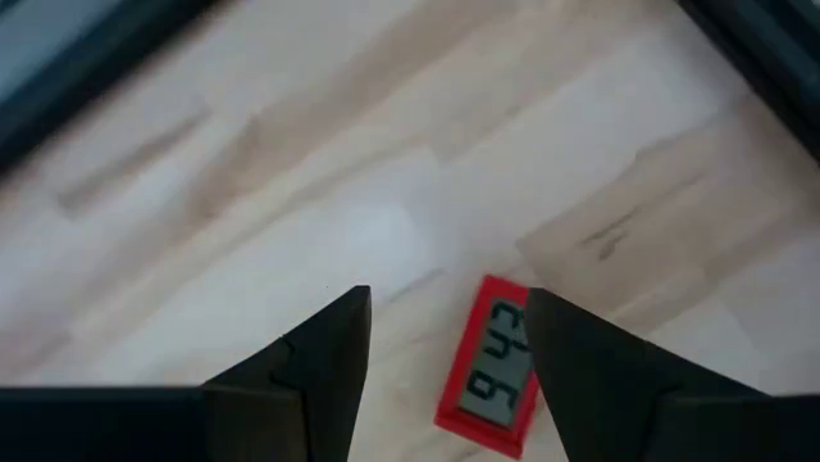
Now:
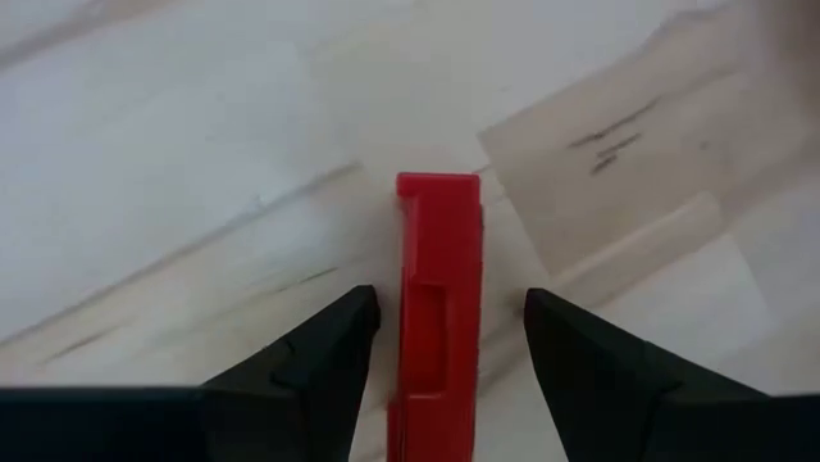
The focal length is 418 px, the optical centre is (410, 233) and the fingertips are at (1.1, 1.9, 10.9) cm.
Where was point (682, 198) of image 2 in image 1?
[671, 271]
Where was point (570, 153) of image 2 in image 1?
[580, 248]
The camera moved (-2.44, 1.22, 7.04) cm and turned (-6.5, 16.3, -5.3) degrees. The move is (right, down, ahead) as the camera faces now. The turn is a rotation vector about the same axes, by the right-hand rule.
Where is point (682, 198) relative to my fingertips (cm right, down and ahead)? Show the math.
Same point in image 1: (671, 271)
Lens distortion: small
Without the rotation = (671, 271) rotated by (6.5, -16.3, 5.3) degrees = (525, 237)
Shift in x = 525 − 682 = -157 px
Pixels from centre = 525 − 410 = 115 px
Depth = (focal length × move right − pixels from centre × move ahead) / shift = (418 × (-2.44) − 115 × 7.04) / (-157) = (-1019.92 − 809.6) / (-157) = -1829.52 / (-157) = 11.7 cm
Right of the camera = (x − centre x) × depth / focal length = (682 − 410) × 11.7 / 418 = 7.6 cm
Down from the camera = (y − centre y) × depth / focal length = (198 − 233) × 11.7 / 418 = -1.0 cm
From the fingertips = (right, down, depth) − fingertips = (7.6, -1.0, 11.7) − (1.1, 1.9, 10.9) = (6.5, -2.9, 0.8) cm
Between the fingers? no
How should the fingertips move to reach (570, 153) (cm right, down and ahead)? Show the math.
Same point in image 1: (580, 248)
Lens distortion: small
Without the rotation = (580, 248) rotated by (6.5, -16.3, 5.3) degrees = (453, 210)
Shift in x = 453 − 570 = -117 px
Pixels from centre = 453 − 410 = 43 px
Depth = (focal length × move right − pixels from centre × move ahead) / shift = (418 × (-2.44) − 43 × 7.04) / (-117) = (-1019.92 − 302.72) / (-117) = -1322.64 / (-117) = 11.3 cm
Right of the camera = (x − centre x) × depth / focal length = (570 − 410) × 11.3 / 418 = 4.3 cm
Down from the camera = (y − centre y) × depth / focal length = (153 − 233) × 11.3 / 418 = -2.2 cm
From the fingertips = (right, down, depth) − fingertips = (4.3, -2.2, 11.3) − (1.1, 1.9, 10.9) = (3.2, -4.1, 0.4) cm
Between the fingers? no
